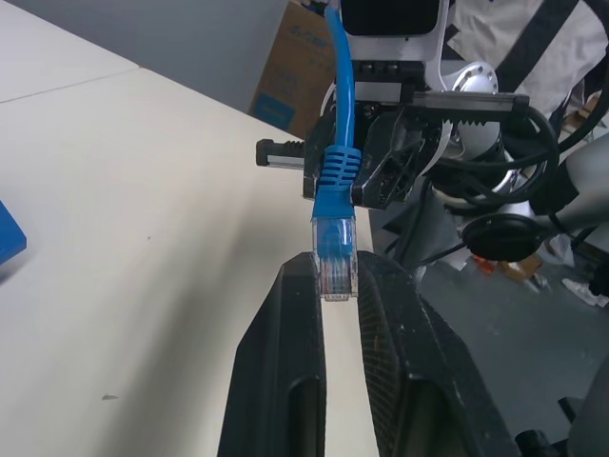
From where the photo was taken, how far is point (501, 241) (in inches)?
13.09

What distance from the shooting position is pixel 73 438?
164 mm

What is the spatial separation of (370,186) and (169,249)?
0.678 ft

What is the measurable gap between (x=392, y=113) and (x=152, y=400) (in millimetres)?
182

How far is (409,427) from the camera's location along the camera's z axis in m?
0.062

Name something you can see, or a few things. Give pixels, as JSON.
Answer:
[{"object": "thin sky-blue cable", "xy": [335, 252]}]

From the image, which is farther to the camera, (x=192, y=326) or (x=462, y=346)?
(x=192, y=326)

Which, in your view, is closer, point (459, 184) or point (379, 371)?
point (379, 371)

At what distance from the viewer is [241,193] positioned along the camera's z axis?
40.3 cm

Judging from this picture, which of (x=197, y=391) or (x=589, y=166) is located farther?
(x=589, y=166)

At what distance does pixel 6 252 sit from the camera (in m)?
0.204

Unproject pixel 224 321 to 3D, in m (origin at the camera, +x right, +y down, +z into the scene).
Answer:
(-0.055, 0.062, 0.256)

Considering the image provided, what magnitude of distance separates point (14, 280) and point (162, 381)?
10.2cm

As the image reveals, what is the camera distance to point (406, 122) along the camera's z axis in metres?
0.153

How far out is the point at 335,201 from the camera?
0.110 meters

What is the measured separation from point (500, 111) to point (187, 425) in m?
0.203

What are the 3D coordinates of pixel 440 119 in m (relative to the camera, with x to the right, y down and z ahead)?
(0.055, -0.045, 0.152)

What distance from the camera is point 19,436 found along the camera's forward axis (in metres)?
0.156
